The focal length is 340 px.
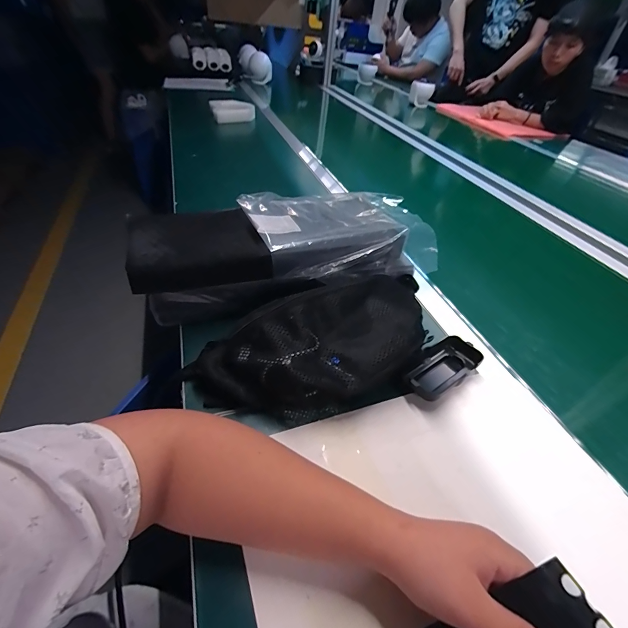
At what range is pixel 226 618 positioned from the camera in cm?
23.9

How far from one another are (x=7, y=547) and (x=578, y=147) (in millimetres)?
2236

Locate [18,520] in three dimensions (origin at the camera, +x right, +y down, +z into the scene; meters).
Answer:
(-0.146, 0.102, 0.168)

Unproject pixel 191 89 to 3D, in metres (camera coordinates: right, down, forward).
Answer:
(-0.520, -0.950, 1.442)

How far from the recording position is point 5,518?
0.164 metres

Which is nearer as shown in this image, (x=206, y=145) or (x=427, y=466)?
(x=427, y=466)

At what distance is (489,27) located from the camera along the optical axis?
1702mm

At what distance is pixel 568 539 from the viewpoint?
0.979 feet

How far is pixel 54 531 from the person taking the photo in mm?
183

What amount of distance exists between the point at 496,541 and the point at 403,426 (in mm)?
136

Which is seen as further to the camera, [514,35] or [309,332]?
[514,35]

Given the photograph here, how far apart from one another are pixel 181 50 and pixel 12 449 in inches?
93.65

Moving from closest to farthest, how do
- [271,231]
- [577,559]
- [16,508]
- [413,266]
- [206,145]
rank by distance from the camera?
[16,508]
[577,559]
[271,231]
[413,266]
[206,145]

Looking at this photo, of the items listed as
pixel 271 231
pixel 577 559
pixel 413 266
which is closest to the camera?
pixel 577 559

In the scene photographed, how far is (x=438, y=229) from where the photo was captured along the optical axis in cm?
217.2

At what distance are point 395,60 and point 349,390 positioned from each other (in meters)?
2.516

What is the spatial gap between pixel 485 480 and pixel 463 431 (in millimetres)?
51

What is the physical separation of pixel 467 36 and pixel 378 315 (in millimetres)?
2090

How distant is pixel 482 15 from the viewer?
167.9 cm

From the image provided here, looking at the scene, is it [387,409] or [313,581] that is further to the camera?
[387,409]

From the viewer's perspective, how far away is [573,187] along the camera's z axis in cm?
185.1

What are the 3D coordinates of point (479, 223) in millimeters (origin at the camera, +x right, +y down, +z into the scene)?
(968, -530, 1989)

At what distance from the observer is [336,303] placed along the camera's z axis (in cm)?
38.9
